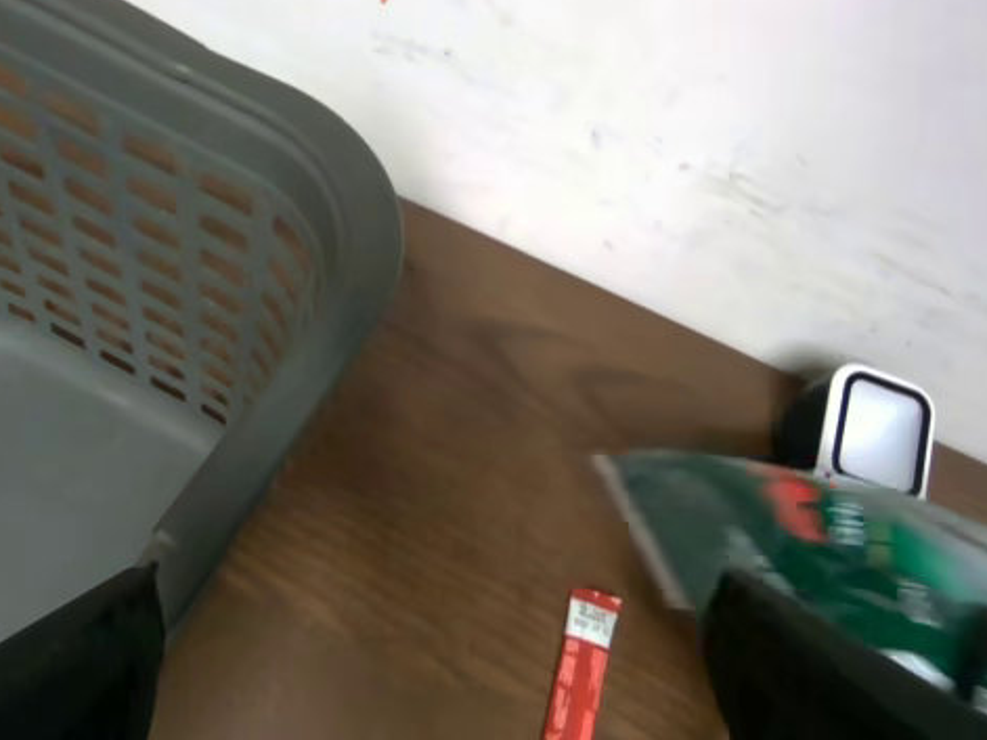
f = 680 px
Input: The gray basket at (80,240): left or right of the hand?
Output: Left.
Input: Exercise: find the lateral displacement from the fingertips to the pale green packet.
Output: 0.184 m right.
Input: What is the forward (approach-axis) distance from the jaw tips to the gray basket?
Output: 0.255 m.
